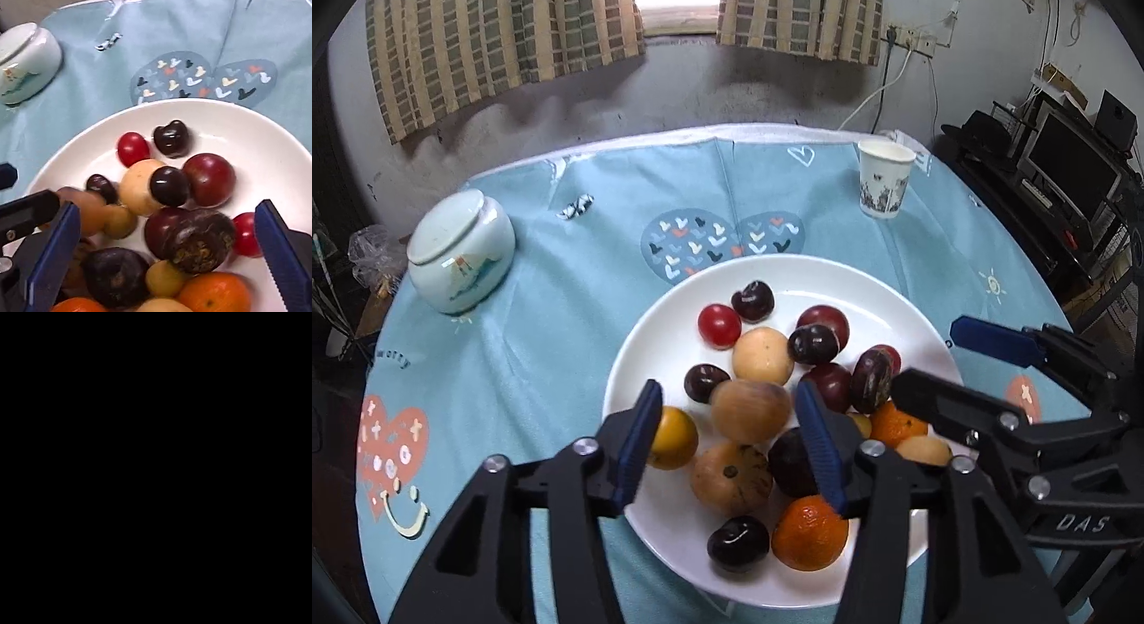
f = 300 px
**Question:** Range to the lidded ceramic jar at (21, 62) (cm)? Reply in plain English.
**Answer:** Measured from the camera, the lidded ceramic jar at (21, 62) is 37.0 cm away.

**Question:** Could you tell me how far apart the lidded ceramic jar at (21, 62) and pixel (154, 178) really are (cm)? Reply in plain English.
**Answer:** The distance from the lidded ceramic jar at (21, 62) to pixel (154, 178) is 29.6 cm.

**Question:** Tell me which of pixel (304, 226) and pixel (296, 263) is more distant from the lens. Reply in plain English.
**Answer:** Comparing pixel (304, 226) with pixel (296, 263), the object at greater depth is pixel (304, 226).

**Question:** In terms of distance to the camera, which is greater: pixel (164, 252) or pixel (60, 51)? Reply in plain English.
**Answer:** Between pixel (164, 252) and pixel (60, 51), the one lying at greater depth is pixel (60, 51).

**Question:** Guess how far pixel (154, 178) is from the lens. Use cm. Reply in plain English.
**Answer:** The distance between the lens and pixel (154, 178) is 19.2 cm.

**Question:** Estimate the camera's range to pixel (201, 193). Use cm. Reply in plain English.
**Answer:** The camera sees pixel (201, 193) at a depth of 19.9 cm.

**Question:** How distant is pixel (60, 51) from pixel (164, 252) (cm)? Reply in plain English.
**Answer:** The actual distance between pixel (164, 252) and pixel (60, 51) is close to 37.8 cm.

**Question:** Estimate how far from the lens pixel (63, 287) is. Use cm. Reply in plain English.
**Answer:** The distance between the lens and pixel (63, 287) is 19.0 cm.

